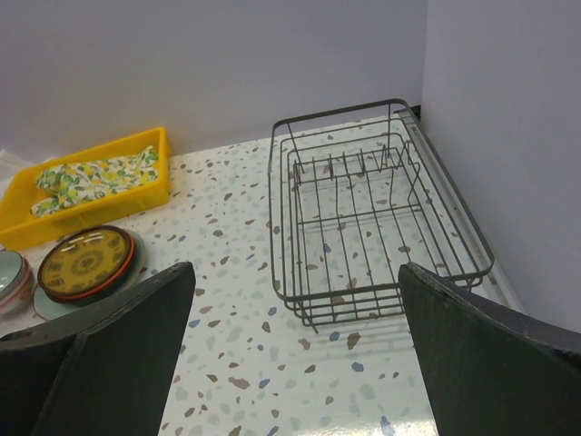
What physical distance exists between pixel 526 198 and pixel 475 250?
11.1cm

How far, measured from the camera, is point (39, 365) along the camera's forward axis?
6.1 cm

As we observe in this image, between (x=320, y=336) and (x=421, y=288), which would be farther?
(x=320, y=336)

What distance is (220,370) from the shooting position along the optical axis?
47.7 centimetres

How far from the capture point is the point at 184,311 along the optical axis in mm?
136

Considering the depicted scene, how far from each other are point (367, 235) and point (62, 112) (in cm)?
77.1

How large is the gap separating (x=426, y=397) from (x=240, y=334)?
25.5 centimetres

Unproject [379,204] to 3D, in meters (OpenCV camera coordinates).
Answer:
(0.145, -0.033, 0.637)

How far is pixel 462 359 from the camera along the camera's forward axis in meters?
0.091

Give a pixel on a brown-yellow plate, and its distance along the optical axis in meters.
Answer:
(86, 263), 0.609 meters

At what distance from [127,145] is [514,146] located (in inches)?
32.22

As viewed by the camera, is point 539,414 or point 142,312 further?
point 142,312

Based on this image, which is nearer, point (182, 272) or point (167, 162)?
point (182, 272)

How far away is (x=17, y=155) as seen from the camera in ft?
2.979

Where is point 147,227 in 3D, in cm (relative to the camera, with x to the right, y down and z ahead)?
(-30.2, 0.8, 71.4)

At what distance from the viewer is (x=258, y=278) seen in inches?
22.60

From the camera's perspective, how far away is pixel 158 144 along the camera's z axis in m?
0.876

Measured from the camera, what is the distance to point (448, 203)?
61.0 centimetres
